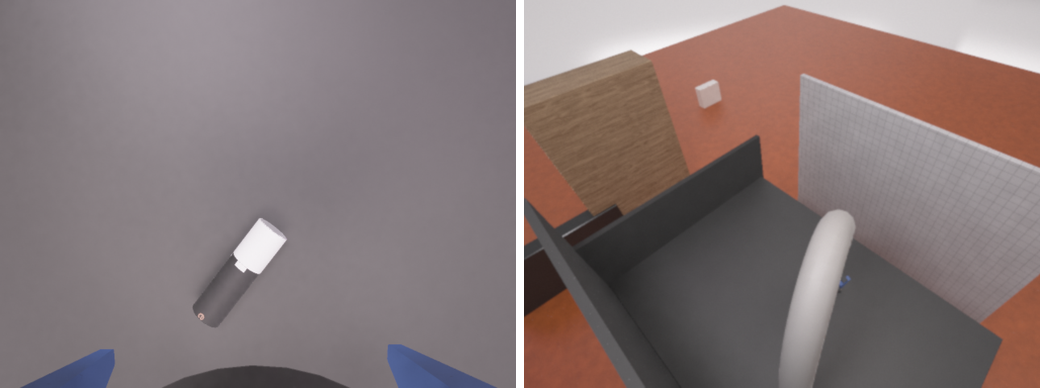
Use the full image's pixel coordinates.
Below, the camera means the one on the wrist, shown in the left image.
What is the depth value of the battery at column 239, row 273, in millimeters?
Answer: roughly 216 millimeters
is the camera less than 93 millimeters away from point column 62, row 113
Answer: no
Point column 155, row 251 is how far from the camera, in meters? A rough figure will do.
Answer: roughly 0.23 meters
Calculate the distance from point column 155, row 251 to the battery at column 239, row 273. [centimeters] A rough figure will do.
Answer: roughly 6 centimeters
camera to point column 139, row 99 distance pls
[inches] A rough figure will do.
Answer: roughly 9 inches
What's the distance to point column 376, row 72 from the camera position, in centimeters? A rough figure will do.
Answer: roughly 22 centimeters
